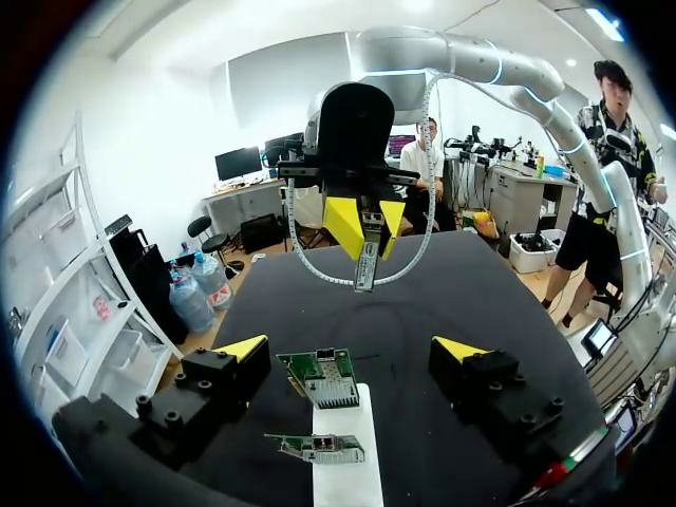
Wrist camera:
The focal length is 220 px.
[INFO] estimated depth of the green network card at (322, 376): 19.0 cm
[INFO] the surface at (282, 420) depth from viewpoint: 24.2 cm
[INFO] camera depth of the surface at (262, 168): 246.6 cm
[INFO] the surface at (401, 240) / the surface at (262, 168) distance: 245.8 cm
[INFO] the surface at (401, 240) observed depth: 62.3 cm
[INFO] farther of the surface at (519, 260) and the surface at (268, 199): The surface at (268, 199)
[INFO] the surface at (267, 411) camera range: 25.4 cm
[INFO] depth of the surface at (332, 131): 17.5 cm
